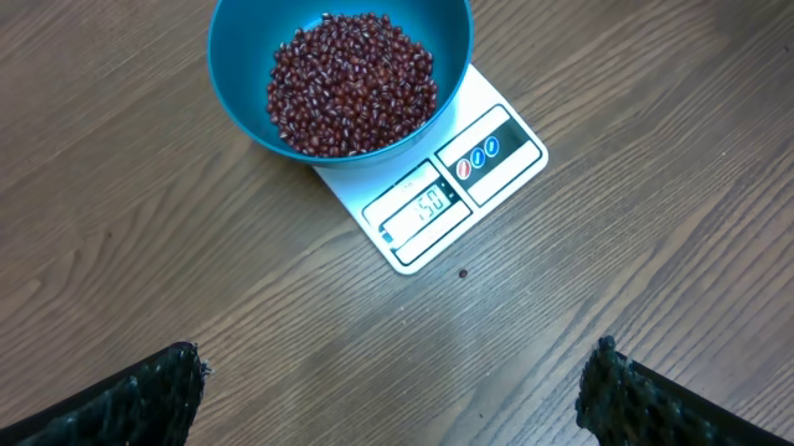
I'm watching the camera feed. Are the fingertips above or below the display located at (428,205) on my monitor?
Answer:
The fingertips appear below the display located at (428,205) in the photo.
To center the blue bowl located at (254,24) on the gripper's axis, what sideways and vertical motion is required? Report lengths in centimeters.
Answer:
Aligning the claw with the blue bowl located at (254,24) in the gripper frame takes 10.4 centimeters left and 7.5 centimeters up.
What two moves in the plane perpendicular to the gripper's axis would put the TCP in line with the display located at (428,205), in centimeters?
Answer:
The alignment correction needed for the display located at (428,205) in the gripper's own frame is 2.3 centimeters right and 5.1 centimeters down.
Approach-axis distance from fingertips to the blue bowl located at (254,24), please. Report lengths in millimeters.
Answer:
The forward distance from the fingertips along the gripper's pointing direction to the blue bowl located at (254,24) is 252 millimeters.
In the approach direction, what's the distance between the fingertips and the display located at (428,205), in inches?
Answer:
Moving straight along its axis, the tool tip reaches the level of the display located at (428,205) after 8.4 inches.
